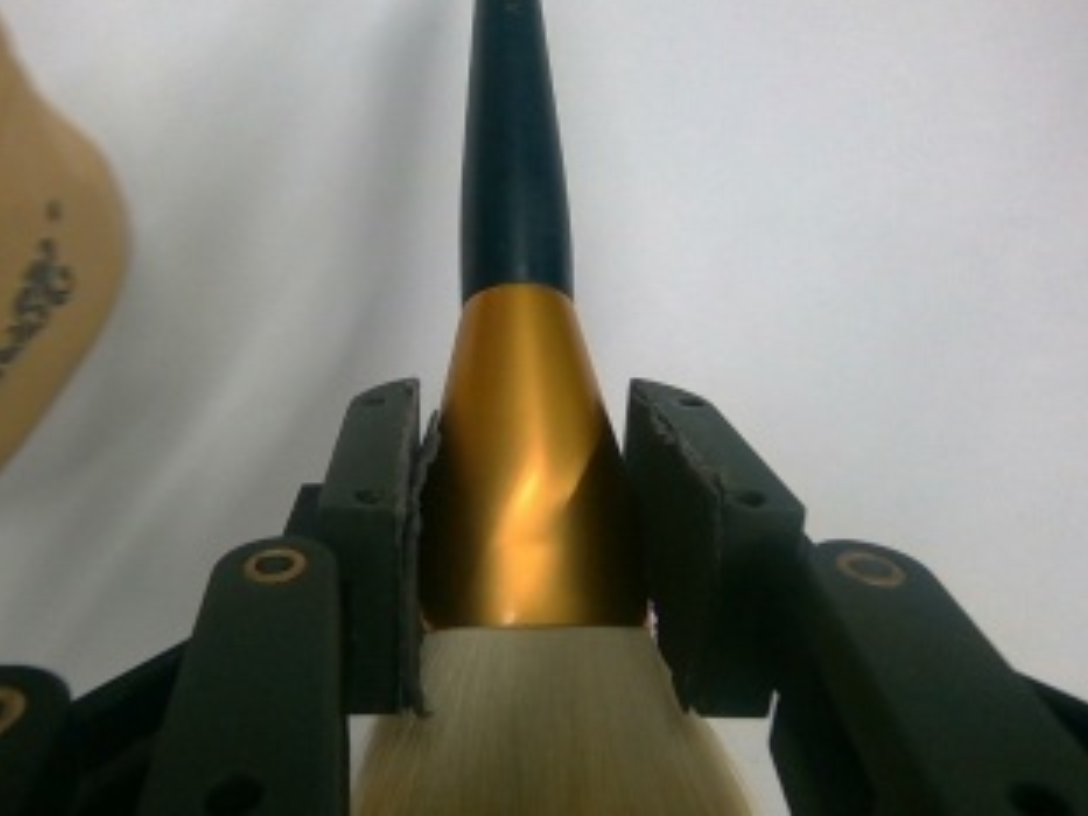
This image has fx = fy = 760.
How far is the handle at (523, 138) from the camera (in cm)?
11.0
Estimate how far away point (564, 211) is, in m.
0.104
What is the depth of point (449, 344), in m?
0.165
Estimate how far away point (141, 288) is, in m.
0.162
